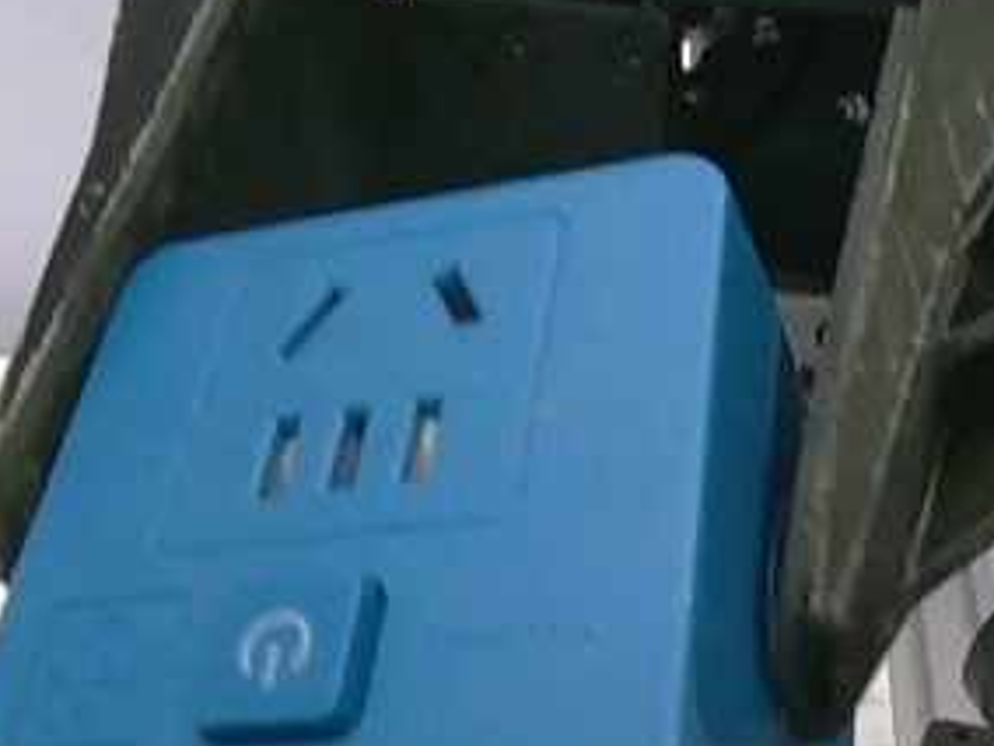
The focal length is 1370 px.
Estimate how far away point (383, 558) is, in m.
0.098
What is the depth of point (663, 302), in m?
0.104
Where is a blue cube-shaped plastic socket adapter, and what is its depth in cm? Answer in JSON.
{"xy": [372, 691], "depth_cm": 9.3}
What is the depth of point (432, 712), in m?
0.091
